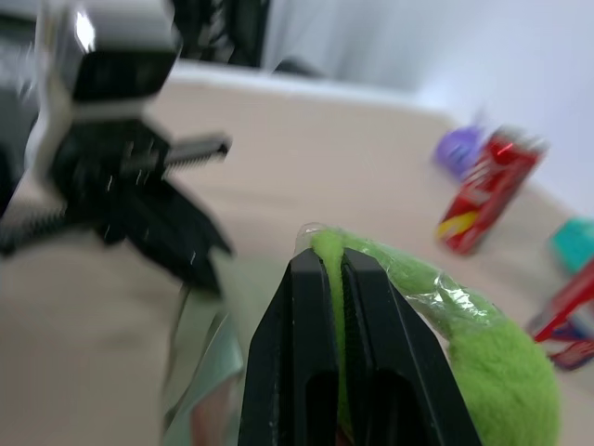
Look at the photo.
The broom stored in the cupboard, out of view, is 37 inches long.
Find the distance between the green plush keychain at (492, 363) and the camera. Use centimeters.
~8.4 centimeters
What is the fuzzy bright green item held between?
The black gripper fingers
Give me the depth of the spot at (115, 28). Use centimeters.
~13.8 centimeters
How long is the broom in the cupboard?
37 inches
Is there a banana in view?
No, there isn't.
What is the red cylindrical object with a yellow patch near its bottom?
It is a red drink can.
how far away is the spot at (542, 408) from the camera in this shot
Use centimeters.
~7.9 centimeters
